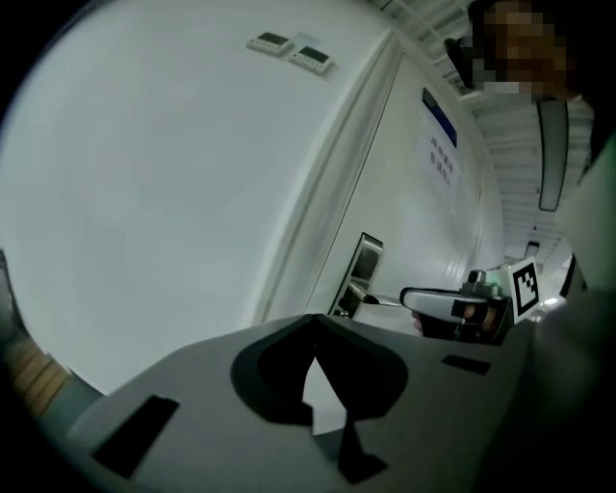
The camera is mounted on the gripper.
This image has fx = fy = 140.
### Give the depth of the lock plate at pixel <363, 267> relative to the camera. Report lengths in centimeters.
31.5 cm

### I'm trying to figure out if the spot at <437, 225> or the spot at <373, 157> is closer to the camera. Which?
the spot at <373, 157>

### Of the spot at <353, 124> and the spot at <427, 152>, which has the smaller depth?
the spot at <353, 124>

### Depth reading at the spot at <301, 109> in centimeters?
22.2 cm

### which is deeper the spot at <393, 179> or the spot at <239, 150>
the spot at <393, 179>

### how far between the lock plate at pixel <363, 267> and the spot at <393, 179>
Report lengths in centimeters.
23.5 cm

